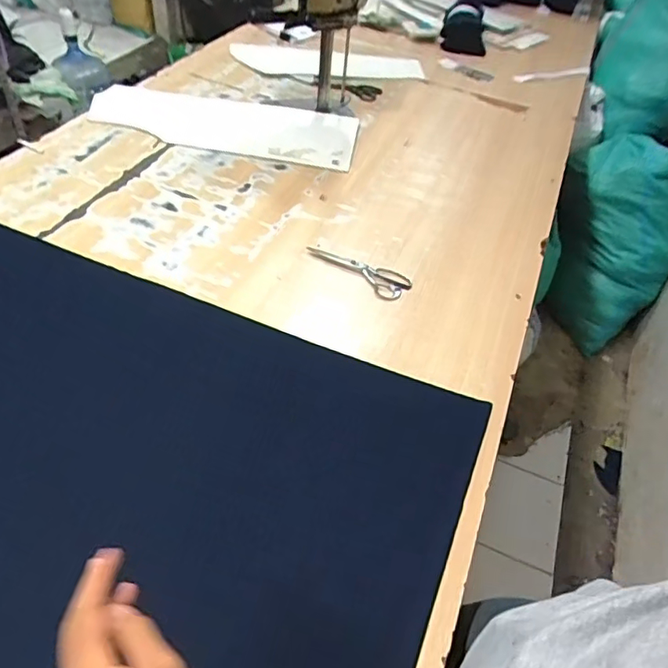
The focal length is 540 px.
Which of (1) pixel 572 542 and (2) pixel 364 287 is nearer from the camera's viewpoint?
(2) pixel 364 287

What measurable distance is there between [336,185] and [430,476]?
74.3 centimetres

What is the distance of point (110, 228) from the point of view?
1109 mm

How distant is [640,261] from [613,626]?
1.63 meters

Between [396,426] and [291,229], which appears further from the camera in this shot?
[291,229]

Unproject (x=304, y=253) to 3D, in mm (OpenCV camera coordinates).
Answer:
(-60, -163, 1092)

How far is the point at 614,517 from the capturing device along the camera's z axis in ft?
4.97

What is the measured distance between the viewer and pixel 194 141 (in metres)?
1.58

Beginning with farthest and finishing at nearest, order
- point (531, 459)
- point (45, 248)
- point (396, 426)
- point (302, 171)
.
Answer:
point (531, 459) → point (302, 171) → point (45, 248) → point (396, 426)

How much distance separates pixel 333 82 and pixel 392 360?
1107 mm

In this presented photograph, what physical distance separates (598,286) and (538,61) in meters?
0.80

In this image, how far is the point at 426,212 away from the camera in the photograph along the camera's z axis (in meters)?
1.23

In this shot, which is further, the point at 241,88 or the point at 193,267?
the point at 241,88

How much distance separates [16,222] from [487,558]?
1396 millimetres

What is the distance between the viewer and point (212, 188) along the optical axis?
4.103 feet

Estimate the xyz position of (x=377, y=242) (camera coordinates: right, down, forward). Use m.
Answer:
(0.091, -0.190, 1.118)

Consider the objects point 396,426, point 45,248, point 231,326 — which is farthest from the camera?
point 45,248

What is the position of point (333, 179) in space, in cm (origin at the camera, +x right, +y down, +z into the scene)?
(-0.1, -37.0, 129.1)

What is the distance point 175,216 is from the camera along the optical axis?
1162 mm

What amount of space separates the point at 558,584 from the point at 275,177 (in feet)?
4.21

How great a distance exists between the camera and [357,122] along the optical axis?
1.48m

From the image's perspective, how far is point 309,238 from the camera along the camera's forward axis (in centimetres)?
111.9

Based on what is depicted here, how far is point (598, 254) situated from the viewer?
1708 millimetres
